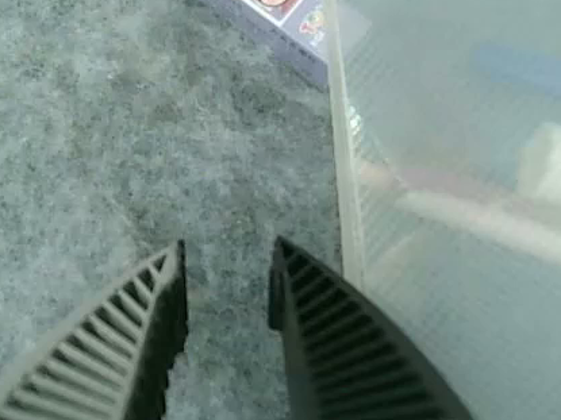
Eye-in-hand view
Is the surface at (25, 74) more than 22 centimetres from where the picture was taken?
nope

How much distance lies between the surface at (25, 74) and the surface at (246, 47), point to point? Tell me briefly.
approx 5.9 centimetres

camera to the surface at (49, 369) distance pls
Tell me briefly.
Depth: 9.4 centimetres.

the depth at the surface at (104, 349)? Tell me briefly.
About 9.8 centimetres from the camera.

what depth is the surface at (246, 47) at
Tell me briefly.
It's about 15.8 centimetres away.

I want to know how far the surface at (26, 255) is from the camera. Tell me briefly.
Roughly 14.9 centimetres.

So how far away from us is the surface at (10, 68) in this picture? Tell me briefly.
Maybe 15.8 centimetres.

depth of the surface at (350, 203)
Tell me briefly.
It's roughly 14.8 centimetres from the lens.

